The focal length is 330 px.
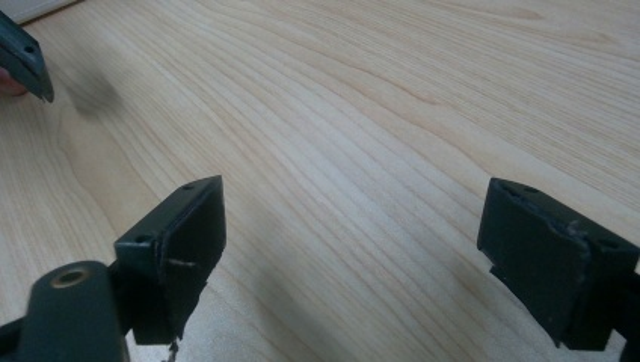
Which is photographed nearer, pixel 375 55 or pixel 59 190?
pixel 59 190

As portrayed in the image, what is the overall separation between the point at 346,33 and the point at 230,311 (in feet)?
0.525

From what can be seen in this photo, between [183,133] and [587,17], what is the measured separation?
0.733ft

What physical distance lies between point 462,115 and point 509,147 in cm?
2.4

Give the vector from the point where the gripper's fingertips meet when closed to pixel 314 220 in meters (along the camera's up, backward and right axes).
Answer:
(-0.007, -0.013, -0.011)

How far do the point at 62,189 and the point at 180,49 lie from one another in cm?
10.4

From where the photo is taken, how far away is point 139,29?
0.216 m

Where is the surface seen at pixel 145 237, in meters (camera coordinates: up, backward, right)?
(-0.010, -0.061, -0.032)

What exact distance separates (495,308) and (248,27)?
0.198m

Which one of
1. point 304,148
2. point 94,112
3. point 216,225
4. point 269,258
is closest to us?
point 216,225

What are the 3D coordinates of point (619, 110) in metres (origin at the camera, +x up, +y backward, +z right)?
(0.030, -0.140, 0.129)

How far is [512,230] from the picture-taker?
8.1 cm

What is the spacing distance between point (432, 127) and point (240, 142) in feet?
0.285

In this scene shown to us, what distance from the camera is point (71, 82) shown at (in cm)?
18.9

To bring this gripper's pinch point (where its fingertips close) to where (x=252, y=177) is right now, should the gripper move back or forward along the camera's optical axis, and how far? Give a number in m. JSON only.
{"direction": "forward", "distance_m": 0.027}

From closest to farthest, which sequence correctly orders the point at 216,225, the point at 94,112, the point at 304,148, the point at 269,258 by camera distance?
1. the point at 216,225
2. the point at 269,258
3. the point at 304,148
4. the point at 94,112

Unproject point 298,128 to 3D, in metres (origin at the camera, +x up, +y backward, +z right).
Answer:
(0.025, -0.152, -0.009)

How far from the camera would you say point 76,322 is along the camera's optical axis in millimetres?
47

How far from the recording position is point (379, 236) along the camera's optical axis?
0.119 meters

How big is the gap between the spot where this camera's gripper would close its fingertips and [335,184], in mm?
22

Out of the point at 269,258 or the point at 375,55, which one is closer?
the point at 269,258

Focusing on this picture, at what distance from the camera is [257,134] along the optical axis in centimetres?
15.3

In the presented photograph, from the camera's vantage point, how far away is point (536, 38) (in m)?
0.172

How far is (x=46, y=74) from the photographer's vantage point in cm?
14.1

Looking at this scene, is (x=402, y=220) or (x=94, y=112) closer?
(x=402, y=220)

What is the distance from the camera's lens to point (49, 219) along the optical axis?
0.451 ft

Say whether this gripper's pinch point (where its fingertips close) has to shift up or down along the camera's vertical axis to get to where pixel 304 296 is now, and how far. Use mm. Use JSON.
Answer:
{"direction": "down", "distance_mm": 30}
